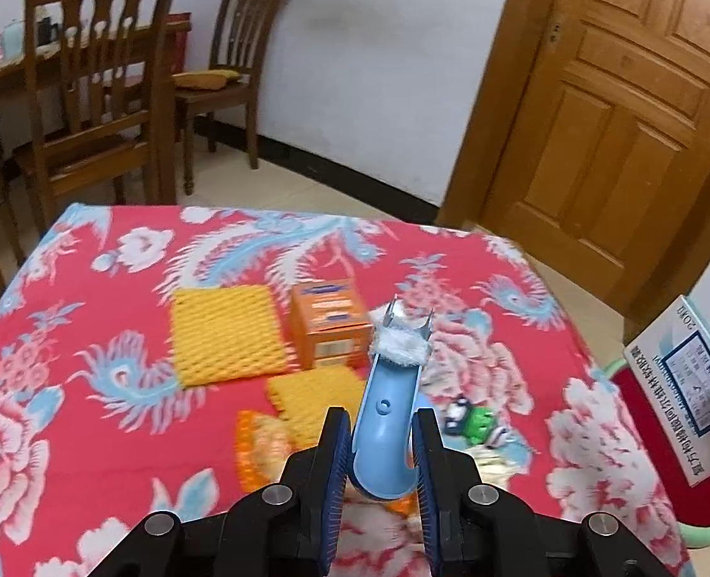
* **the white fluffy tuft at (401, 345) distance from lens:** 13.3cm
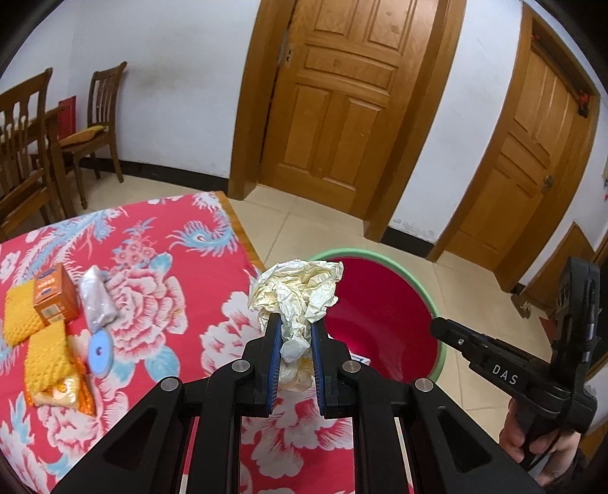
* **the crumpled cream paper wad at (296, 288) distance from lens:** 12.4cm
